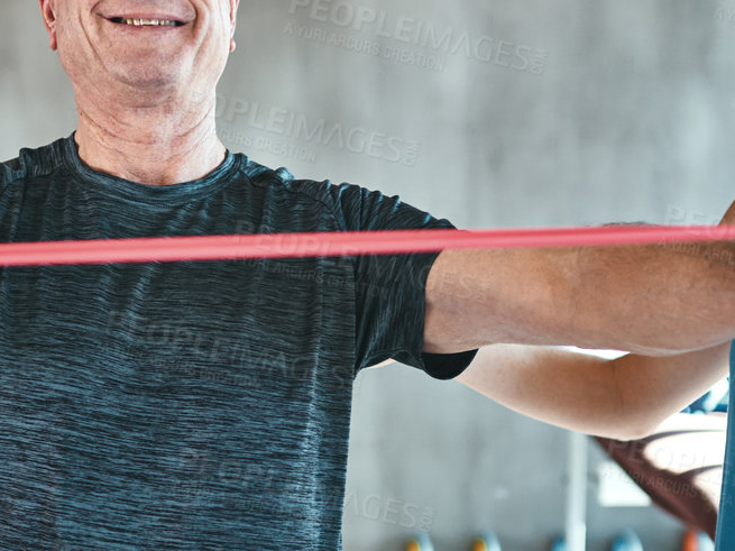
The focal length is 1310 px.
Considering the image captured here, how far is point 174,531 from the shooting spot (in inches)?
41.2

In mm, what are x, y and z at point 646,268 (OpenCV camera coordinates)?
(222, -4, 1081)

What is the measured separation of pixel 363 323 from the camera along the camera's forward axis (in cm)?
113

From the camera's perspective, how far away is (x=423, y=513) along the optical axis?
418 cm

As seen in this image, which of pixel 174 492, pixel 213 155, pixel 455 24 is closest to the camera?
pixel 174 492

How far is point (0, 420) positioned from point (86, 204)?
0.72 feet

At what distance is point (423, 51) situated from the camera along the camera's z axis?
160 inches

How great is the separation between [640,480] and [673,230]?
1.60 metres

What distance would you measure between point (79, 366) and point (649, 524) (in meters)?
3.50

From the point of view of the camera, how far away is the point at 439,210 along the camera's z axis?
418 cm

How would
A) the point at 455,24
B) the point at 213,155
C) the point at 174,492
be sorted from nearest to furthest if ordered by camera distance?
the point at 174,492 → the point at 213,155 → the point at 455,24

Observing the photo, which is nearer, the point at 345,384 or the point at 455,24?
the point at 345,384

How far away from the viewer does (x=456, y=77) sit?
4087 mm

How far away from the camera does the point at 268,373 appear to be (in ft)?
3.55

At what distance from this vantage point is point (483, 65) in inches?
161

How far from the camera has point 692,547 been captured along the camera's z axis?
4.15 meters

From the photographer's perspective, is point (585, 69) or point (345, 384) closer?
point (345, 384)

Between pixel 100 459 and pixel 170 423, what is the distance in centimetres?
6

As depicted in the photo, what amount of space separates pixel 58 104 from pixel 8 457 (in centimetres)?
297

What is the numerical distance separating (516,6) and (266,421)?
3.21 meters

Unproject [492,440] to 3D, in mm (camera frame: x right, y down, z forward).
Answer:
(391, 528, 4201)

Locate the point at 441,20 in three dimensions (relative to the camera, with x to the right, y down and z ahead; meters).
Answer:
(0.21, -0.76, 4.06)
